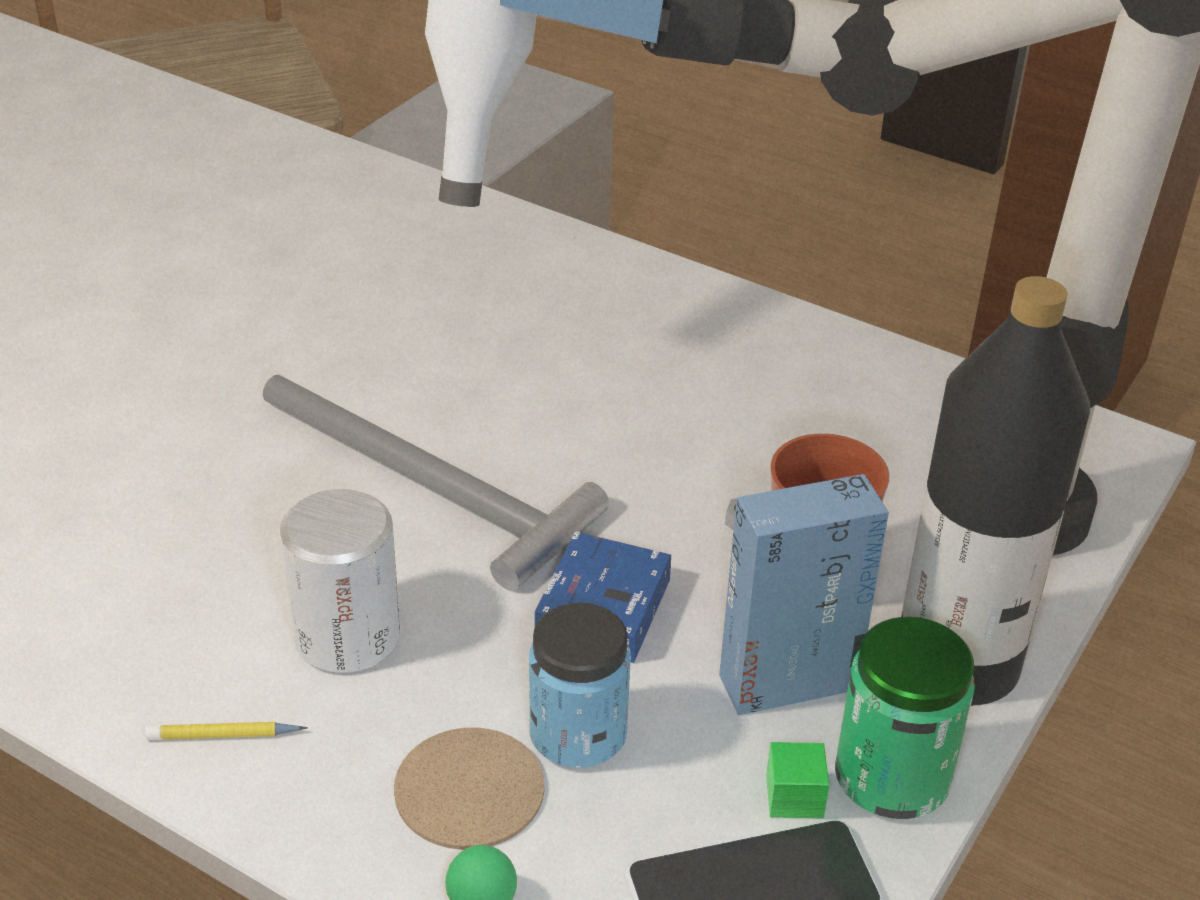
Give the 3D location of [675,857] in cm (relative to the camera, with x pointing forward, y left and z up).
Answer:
(104.2, -4.6, -25.1)

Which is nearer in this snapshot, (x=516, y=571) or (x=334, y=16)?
(x=516, y=571)

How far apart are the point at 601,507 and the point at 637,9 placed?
0.368 m

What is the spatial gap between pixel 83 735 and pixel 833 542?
0.507 meters

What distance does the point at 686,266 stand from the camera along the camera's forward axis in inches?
61.62

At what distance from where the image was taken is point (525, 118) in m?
2.994

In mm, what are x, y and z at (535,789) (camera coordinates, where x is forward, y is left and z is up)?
(1085, 41, -218)

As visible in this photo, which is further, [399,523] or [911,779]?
[399,523]

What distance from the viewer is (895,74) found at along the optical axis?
119.9cm

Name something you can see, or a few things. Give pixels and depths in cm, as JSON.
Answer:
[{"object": "jar", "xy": [579, 685], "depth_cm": 105.3}]

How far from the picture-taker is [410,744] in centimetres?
111.7

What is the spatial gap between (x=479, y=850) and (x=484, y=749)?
11.5cm

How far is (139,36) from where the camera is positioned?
9.582ft

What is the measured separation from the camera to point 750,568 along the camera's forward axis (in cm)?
106.3

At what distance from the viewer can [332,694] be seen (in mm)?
1149

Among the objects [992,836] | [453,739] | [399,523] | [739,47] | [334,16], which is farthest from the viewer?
[334,16]

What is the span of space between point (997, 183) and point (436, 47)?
2531mm

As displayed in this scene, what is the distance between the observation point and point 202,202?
1.632m
